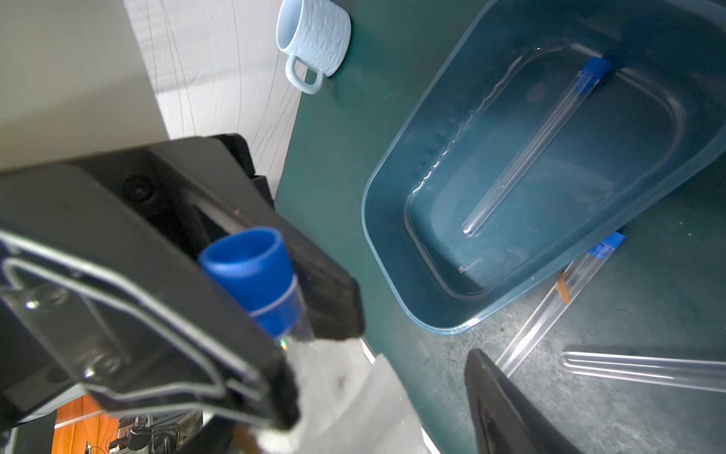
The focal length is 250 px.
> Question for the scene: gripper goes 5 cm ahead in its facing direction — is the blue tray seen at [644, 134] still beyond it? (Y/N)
Y
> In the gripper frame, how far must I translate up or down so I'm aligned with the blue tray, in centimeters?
6.0 cm up
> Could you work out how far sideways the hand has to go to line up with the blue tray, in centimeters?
18.2 cm right
